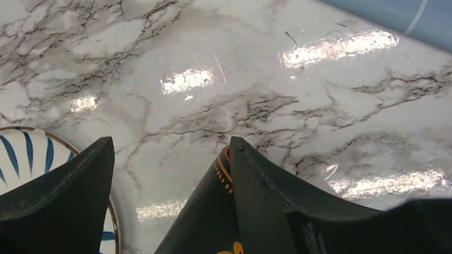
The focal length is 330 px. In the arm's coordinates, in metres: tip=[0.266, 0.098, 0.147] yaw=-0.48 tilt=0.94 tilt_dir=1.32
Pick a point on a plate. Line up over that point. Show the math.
Plate: pixel (7, 157)
Where the gripper would land: (224, 130)
Offset right in the picture ≈ -0.212 m
Offset up in the picture ≈ -0.026 m
Picture right, in the arm's axes = (cos(yaw), sin(yaw)) = (cos(-0.48), sin(-0.48)) = (0.887, -0.462)
Picture up, in the arm's axes = (-sin(yaw), cos(yaw)) = (0.462, 0.887)
Move = offset right × picture right + offset up × picture up = -0.212 × (0.887, -0.462) + (-0.026) × (0.462, 0.887) = (-0.200, 0.075) m
Target = tip + move = (0.266, 0.098) + (-0.200, 0.075) = (0.066, 0.173) m
Length of the move = √((-0.200)² + 0.075²) = 0.214 m
Lined up already (within 0.02 m)? 0.214 ≥ 0.02, so no
